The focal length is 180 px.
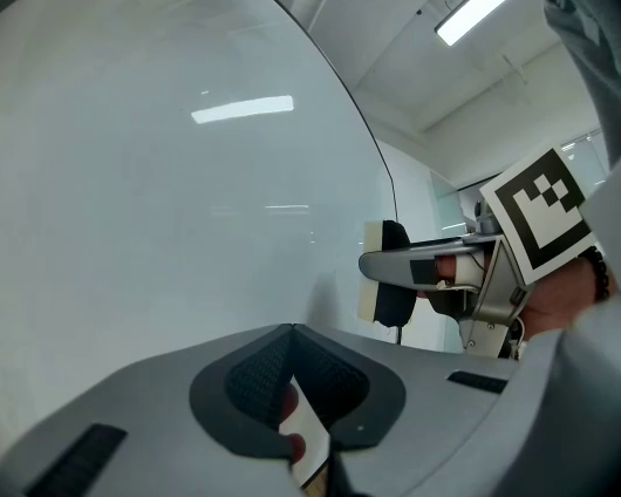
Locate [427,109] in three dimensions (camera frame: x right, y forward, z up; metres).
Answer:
(1.809, 1.962, 2.052)

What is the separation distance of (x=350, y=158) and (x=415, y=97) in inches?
109.43

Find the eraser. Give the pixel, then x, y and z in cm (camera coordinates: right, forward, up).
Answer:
(383, 290), at (7.1, 16.5, -4.1)

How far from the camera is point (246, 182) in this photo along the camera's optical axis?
124mm

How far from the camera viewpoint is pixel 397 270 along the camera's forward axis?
137 millimetres

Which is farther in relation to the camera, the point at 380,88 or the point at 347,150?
the point at 380,88

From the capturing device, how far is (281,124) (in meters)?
0.16

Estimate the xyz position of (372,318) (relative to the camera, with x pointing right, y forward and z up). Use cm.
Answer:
(6.3, 17.2, -7.2)

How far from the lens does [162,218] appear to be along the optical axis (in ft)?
0.25

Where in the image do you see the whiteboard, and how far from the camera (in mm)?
[159,208], 74 mm

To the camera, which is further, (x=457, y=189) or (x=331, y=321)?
(x=457, y=189)

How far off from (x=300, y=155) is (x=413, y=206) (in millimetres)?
1711

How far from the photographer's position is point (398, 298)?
0.17m

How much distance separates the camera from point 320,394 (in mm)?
82

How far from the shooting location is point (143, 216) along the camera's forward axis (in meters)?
0.07

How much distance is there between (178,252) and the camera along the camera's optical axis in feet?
0.27

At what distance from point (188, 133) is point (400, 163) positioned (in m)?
1.99

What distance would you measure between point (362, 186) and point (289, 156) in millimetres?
279

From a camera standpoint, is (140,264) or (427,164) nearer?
(140,264)
